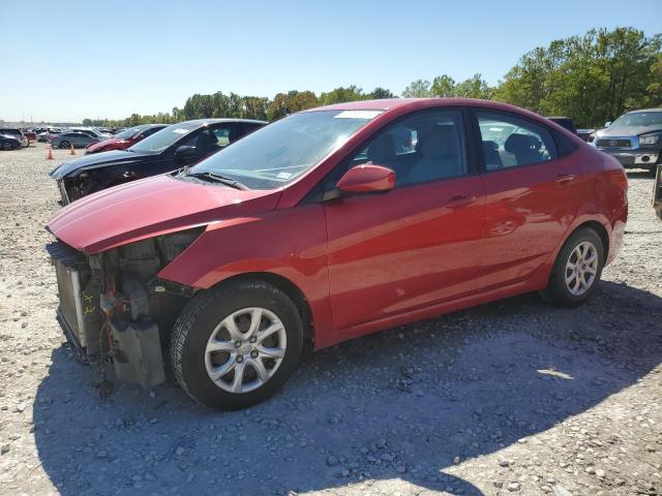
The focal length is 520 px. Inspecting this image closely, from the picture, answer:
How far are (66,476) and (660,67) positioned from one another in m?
52.2

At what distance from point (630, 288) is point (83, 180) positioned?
6.65 metres

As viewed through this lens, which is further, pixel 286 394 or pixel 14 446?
pixel 286 394

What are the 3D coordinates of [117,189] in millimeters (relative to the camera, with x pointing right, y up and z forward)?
(-1521, 416, 3693)

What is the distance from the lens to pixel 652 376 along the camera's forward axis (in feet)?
11.2

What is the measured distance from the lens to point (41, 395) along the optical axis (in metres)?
3.18

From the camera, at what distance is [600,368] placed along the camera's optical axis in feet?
11.6

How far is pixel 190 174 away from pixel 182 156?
4.10 m

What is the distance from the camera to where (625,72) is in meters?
45.8

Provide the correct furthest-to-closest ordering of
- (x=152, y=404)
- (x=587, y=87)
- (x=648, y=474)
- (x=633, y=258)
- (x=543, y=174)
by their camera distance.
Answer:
(x=587, y=87)
(x=633, y=258)
(x=543, y=174)
(x=152, y=404)
(x=648, y=474)

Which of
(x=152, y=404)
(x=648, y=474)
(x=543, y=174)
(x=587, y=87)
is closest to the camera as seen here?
(x=648, y=474)

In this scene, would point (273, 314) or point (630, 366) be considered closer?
point (273, 314)

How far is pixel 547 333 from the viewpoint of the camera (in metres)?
4.06

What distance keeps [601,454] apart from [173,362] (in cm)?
228

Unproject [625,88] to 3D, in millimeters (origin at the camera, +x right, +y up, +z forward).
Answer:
(25899, 14065, 45656)

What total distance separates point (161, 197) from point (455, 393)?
2171mm

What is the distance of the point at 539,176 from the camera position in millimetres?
4016

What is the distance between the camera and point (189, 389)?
2820mm

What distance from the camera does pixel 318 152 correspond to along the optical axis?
10.8 feet

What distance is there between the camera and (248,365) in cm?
297

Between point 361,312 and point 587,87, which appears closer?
point 361,312

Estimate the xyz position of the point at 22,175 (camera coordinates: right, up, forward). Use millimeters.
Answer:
(-10490, 2478, 17625)

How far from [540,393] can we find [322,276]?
1.53 meters
